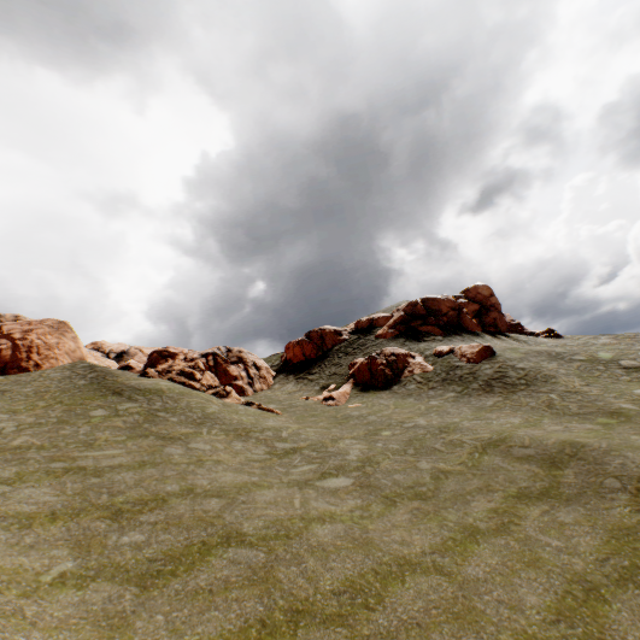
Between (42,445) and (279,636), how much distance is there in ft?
46.0

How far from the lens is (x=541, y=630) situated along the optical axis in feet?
24.1

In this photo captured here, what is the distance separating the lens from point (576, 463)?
47.1 feet

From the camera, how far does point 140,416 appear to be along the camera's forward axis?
20.7 meters

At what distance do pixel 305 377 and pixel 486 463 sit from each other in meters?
25.7

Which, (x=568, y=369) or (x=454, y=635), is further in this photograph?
(x=568, y=369)

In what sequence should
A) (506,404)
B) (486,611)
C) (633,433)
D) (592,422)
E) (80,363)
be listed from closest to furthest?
1. (486,611)
2. (633,433)
3. (592,422)
4. (506,404)
5. (80,363)

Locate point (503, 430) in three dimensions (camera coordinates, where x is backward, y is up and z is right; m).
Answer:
(-18.74, -5.67, 9.24)

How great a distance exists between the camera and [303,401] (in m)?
31.9

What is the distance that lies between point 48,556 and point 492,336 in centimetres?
4121

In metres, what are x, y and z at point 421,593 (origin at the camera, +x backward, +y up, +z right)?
(-8.48, -6.30, 2.33)

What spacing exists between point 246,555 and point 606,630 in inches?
317

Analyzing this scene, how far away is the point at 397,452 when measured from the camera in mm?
18147

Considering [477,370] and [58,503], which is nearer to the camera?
[58,503]

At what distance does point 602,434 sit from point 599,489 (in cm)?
554

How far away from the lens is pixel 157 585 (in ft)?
28.1

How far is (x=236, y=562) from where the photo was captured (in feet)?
31.0

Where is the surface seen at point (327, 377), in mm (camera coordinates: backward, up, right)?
(-38402, -5990, 812)

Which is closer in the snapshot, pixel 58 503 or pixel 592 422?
pixel 58 503

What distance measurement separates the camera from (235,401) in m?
27.5

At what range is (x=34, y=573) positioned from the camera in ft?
27.6

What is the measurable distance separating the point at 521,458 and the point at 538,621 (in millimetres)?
8901

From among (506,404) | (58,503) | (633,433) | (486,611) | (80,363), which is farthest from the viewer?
(80,363)
